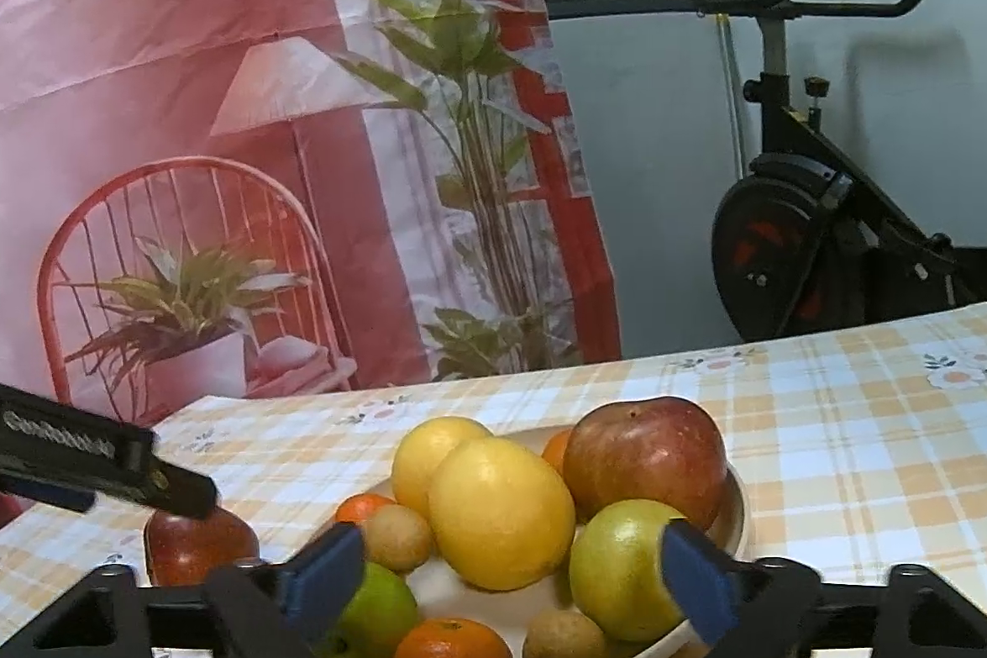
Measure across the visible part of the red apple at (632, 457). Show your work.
Actual size: about 6.2 cm
Edges: (566, 451), (727, 467)
Apparent size = sqrt((727 - 566)^2 + (467 - 451)^2) = 162 px
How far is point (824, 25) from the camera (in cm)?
116.6
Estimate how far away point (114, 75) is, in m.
0.61
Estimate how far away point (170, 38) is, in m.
0.64
